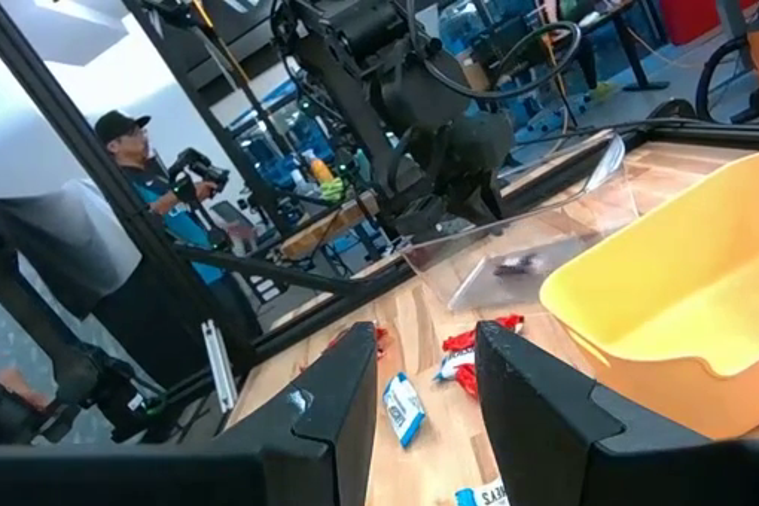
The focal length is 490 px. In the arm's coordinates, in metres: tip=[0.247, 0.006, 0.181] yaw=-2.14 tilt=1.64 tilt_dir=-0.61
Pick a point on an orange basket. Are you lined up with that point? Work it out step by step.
Orange basket: at (710, 307)
Where the gripper would land if lowered vertically: below the image
Gap right in the image ~ 0.150 m
Gap up in the image ~ 0.229 m
Image right, in the arm's axes = (cos(yaw), sin(yaw)) = (cos(-2.14), sin(-2.14)) = (-0.539, -0.842)
Image up, in the arm's axes = (-sin(yaw), cos(yaw)) = (0.842, -0.539)
Move = gap right * image right + gap up * image up = 0.150 * (-0.539, -0.842) + 0.229 * (0.842, -0.539) = (0.112, -0.250) m
Target = tip + move = (0.247, 0.006) + (0.112, -0.250) = (0.359, -0.244) m
Distance to move = sqrt(0.112**2 + (-0.250)**2) = 0.274 m
Lined up (within 0.02 m)? 0.274 >= 0.02, so no
